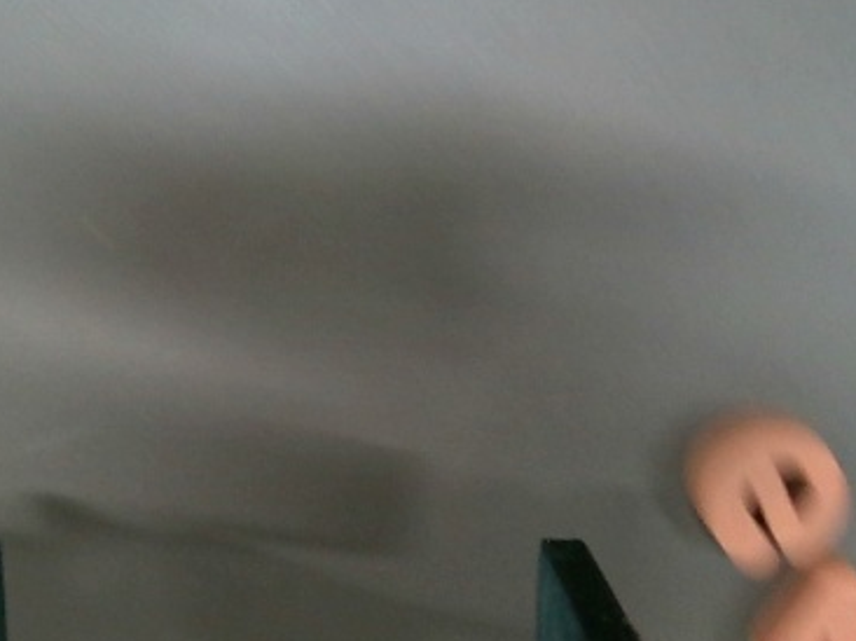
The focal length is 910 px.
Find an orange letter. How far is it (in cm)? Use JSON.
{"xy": [768, 487], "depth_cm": 16.0}
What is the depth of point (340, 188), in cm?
15.6
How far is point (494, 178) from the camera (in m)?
0.156
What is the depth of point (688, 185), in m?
0.157
